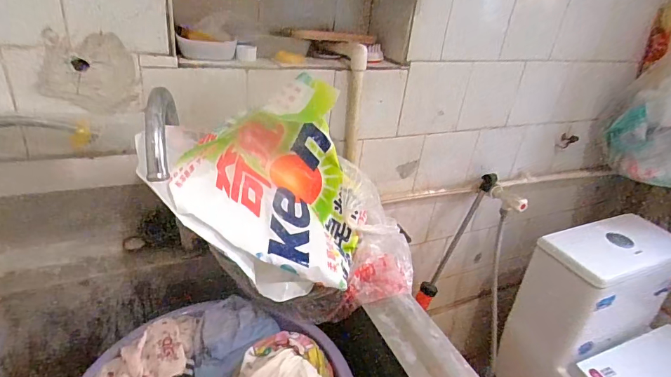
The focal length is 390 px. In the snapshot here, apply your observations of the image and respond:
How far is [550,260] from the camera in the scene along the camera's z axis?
0.870 metres

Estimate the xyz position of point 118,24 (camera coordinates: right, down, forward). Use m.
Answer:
(-0.281, -0.214, 0.506)

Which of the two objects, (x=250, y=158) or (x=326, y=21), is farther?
(x=326, y=21)

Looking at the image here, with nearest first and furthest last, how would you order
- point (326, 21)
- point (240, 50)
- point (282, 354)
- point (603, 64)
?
point (282, 354) → point (240, 50) → point (326, 21) → point (603, 64)

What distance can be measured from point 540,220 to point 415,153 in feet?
1.683

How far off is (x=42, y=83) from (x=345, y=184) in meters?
0.429

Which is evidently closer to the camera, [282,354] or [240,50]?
[282,354]

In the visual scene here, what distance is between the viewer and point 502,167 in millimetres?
919

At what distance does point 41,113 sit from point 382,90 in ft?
1.680

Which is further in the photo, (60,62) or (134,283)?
(134,283)

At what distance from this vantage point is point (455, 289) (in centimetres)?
110.2

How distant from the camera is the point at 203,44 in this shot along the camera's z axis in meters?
0.579

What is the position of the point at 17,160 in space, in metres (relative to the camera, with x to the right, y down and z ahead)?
(-0.430, -0.038, 0.527)

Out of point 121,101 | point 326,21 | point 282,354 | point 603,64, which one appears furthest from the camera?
point 603,64

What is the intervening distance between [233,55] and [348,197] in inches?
11.18

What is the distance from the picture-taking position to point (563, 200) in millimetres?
1025

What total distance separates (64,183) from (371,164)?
1.662 ft

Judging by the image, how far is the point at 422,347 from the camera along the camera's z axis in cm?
47.9

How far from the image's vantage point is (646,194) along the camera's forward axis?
906mm

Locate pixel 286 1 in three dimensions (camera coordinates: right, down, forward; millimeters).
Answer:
(-88, -337, 703)

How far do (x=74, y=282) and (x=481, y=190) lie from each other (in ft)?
2.557

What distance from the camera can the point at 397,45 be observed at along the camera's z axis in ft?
2.263

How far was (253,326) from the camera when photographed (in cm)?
54.7
